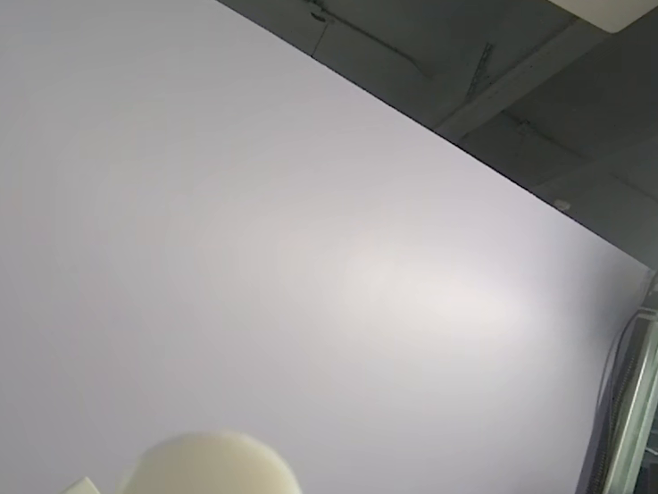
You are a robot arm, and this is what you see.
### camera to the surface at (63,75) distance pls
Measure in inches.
24.4 inches.

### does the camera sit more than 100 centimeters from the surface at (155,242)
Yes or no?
No.

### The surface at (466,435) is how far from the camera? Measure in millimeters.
711 millimeters.

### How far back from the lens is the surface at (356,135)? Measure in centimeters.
72.6 centimeters.

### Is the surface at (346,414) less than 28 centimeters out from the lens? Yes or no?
No.

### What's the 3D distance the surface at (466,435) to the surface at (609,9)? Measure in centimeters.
181.2 centimeters.

